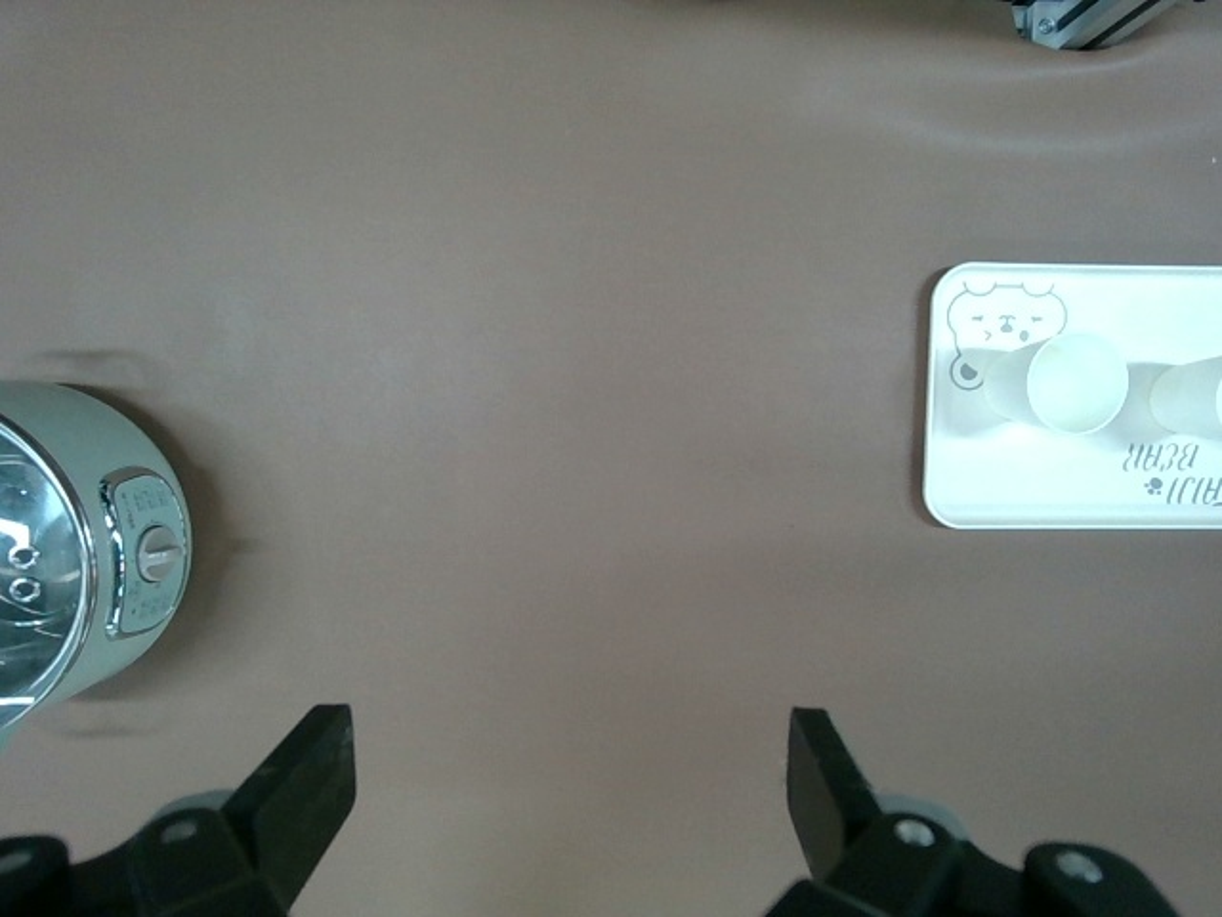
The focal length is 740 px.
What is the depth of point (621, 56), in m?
0.59
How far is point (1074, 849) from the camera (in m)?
0.10
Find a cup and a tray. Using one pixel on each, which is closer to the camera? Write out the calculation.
Cup: pixel (1062, 383), depth ~ 54.3 cm
Tray: pixel (999, 472), depth ~ 62.7 cm
Depths: 54.3 < 62.7
Closer to the camera: cup
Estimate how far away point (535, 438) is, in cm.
61.6
